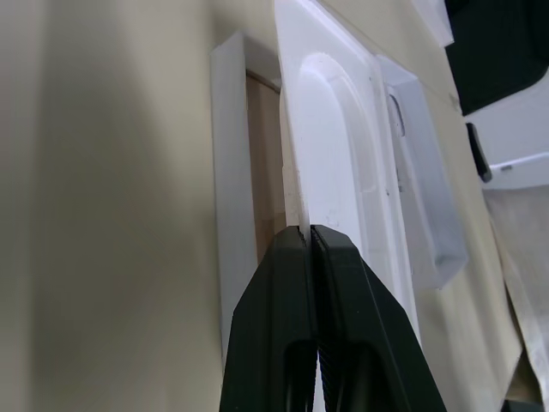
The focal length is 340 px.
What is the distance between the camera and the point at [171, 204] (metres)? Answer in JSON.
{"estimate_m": 0.120}

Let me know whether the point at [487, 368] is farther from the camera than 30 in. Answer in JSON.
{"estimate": false}

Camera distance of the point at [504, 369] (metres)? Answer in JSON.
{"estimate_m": 0.429}

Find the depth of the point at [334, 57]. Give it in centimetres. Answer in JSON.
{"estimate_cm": 16.1}

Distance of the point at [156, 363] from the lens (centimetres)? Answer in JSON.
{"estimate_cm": 10.4}

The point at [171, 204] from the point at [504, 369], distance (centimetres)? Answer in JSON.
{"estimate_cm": 50.2}

